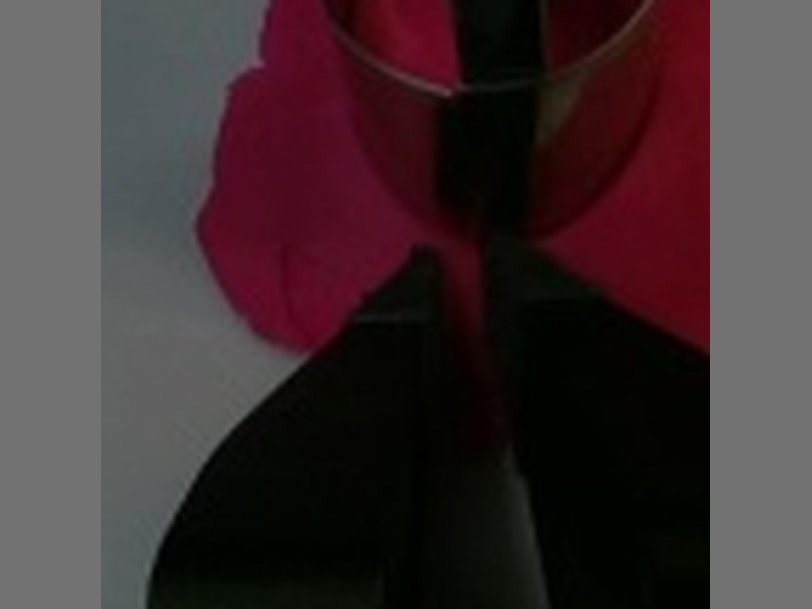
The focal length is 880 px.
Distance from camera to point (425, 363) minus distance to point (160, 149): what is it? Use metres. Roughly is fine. -0.06 m
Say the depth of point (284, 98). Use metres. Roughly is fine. 0.16 m
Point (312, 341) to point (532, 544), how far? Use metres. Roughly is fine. 0.04 m
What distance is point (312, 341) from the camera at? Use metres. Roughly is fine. 0.15 m
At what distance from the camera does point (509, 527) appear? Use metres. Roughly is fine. 0.14 m
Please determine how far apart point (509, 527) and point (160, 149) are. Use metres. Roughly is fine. 0.08 m
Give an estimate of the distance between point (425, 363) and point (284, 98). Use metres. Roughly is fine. 0.06 m
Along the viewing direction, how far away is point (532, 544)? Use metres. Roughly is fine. 0.14 m
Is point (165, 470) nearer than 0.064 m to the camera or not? No
